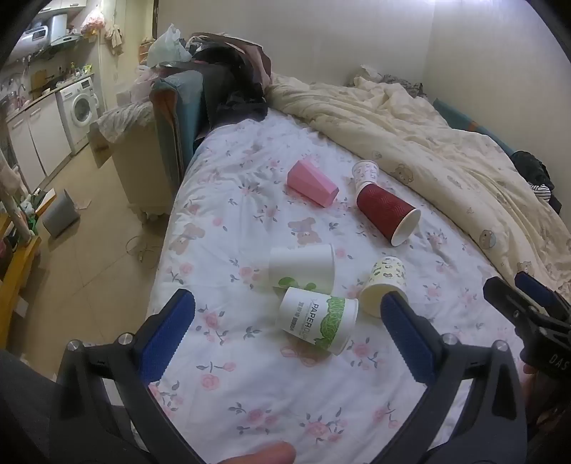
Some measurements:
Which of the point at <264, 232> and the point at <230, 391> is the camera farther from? point at <264, 232>
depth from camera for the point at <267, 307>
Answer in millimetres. 275
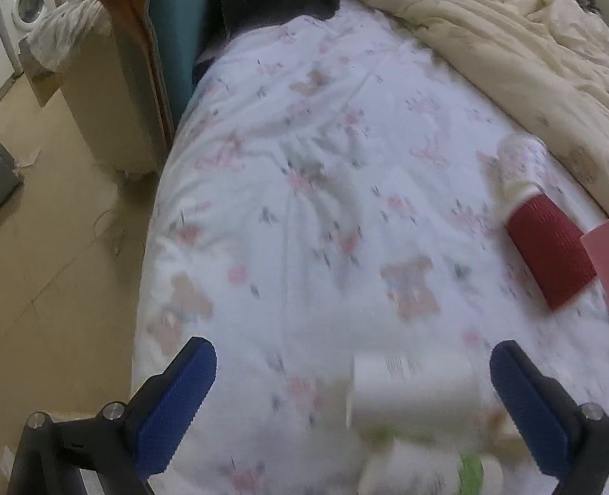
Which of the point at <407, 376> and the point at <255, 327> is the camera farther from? point at <255, 327>
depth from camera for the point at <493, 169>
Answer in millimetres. 358
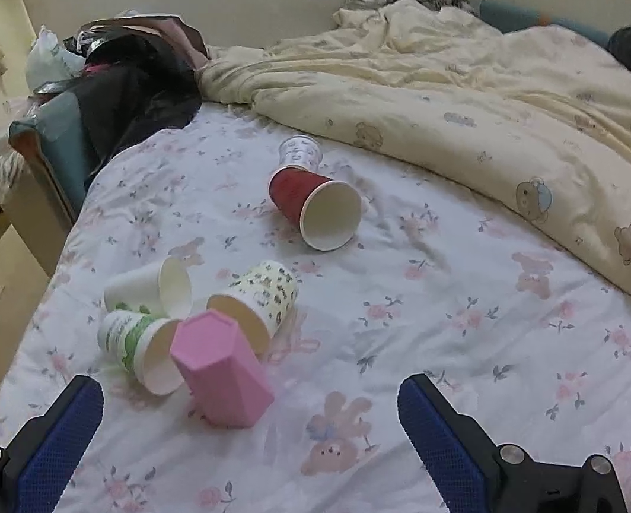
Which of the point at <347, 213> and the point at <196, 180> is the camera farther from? point at <196, 180>
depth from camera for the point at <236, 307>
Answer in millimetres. 309
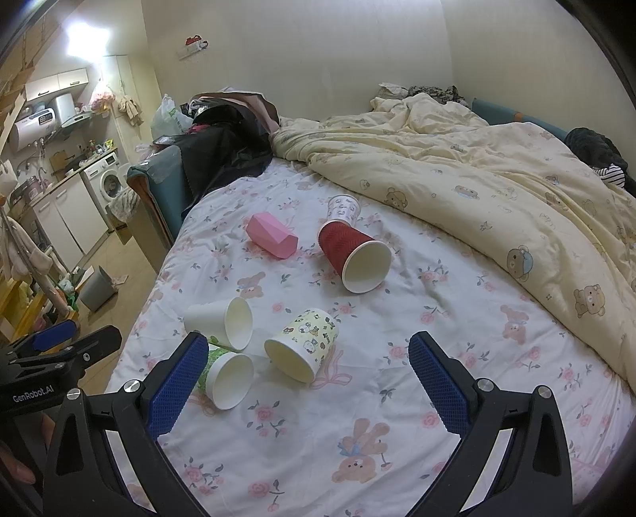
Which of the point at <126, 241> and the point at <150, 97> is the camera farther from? point at <150, 97>
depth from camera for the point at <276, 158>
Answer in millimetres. 967
